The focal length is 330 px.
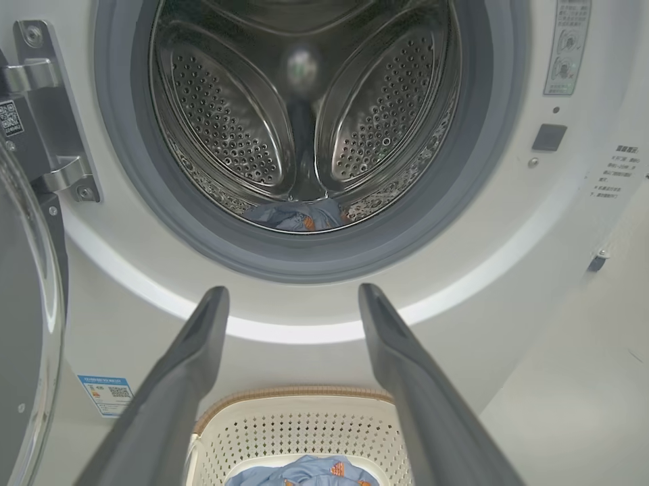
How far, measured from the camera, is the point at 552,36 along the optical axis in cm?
23.5

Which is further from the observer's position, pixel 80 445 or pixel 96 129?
pixel 80 445

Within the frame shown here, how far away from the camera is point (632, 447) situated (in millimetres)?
622

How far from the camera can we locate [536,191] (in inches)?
12.34

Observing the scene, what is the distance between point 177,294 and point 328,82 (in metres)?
0.405

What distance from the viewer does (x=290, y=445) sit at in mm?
447

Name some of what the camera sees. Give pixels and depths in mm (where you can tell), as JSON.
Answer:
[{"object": "drum", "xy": [234, 115]}, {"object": "hinge", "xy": [51, 128], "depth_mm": 220}]

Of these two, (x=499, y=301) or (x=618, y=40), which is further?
(x=499, y=301)

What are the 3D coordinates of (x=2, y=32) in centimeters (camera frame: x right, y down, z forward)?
(-20.1, -13.4, 18.3)

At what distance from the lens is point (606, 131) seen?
0.897ft

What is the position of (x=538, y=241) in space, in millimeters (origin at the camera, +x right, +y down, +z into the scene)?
(196, -1, 325)

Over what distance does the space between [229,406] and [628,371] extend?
90.3 centimetres

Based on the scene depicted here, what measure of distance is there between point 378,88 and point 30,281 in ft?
1.755

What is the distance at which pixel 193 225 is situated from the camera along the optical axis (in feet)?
0.966

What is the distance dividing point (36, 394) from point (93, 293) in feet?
0.461

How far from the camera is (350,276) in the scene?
1.165 ft

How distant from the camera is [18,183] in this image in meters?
0.179

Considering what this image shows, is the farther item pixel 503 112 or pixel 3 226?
pixel 503 112
